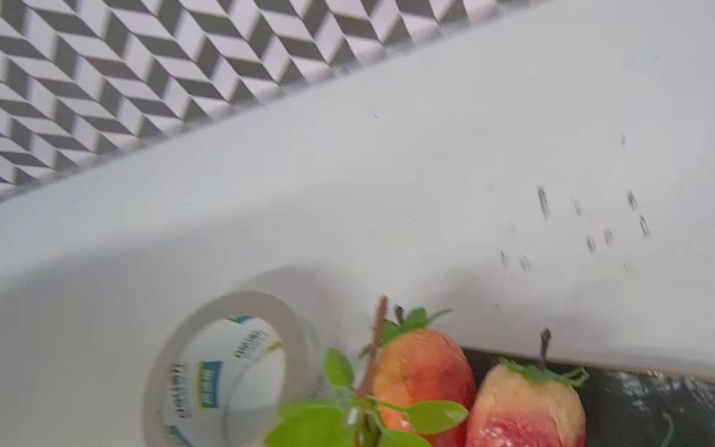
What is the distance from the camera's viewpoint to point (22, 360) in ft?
1.413

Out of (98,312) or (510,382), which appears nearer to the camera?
(510,382)

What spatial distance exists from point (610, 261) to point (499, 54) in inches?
7.04

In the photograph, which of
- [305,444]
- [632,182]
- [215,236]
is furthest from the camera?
[215,236]

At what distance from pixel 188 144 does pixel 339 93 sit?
135 millimetres

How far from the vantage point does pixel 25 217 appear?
519mm

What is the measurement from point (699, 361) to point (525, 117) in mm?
184

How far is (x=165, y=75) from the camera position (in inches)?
19.19

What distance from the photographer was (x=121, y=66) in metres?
0.484

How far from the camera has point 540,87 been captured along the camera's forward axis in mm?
361

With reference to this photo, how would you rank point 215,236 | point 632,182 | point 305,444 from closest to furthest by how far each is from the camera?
point 305,444 → point 632,182 → point 215,236

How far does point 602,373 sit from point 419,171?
180 mm

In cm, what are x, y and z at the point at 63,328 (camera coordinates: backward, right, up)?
(-43.1, -21.4, -7.7)

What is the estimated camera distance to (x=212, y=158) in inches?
18.04

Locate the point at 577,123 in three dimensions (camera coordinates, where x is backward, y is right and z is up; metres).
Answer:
(-0.334, 0.142, 0.059)

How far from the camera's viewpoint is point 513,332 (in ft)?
0.915

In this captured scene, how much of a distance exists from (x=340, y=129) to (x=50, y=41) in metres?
0.233

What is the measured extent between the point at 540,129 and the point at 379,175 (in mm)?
112

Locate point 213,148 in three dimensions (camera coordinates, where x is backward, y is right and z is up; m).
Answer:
(-0.463, -0.110, 0.053)

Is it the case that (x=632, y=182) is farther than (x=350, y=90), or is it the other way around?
(x=350, y=90)

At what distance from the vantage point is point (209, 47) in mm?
466

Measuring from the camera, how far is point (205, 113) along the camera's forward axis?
1.671 ft

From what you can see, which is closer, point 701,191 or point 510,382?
point 510,382
